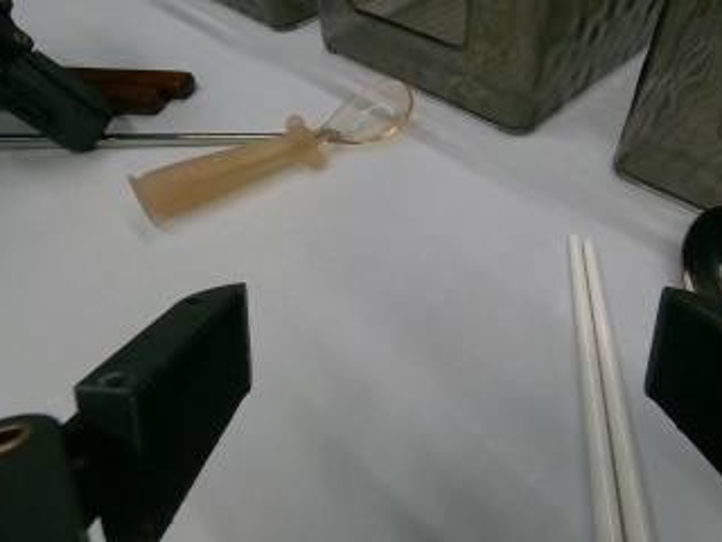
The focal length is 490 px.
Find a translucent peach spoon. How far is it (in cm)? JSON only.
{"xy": [188, 184], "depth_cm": 20.5}
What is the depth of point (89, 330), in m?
0.170
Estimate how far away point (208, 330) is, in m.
0.075
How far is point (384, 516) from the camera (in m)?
0.126
